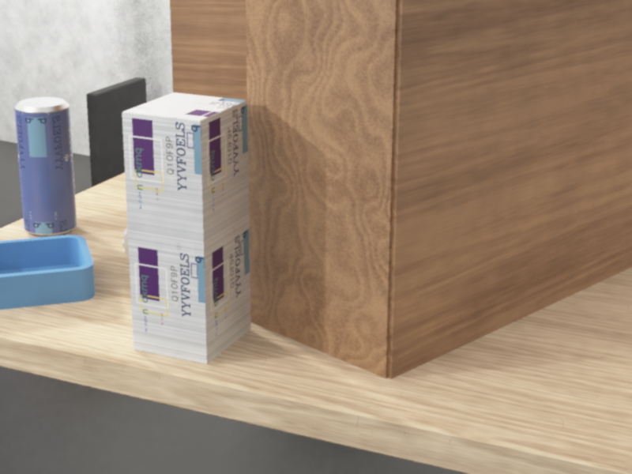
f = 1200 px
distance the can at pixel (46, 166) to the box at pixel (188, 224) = 13.3 inches
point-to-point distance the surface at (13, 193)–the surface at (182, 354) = 132.8 inches
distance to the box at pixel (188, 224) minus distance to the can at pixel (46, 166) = -11.2 inches
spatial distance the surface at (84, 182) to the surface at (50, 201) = 123.8 inches
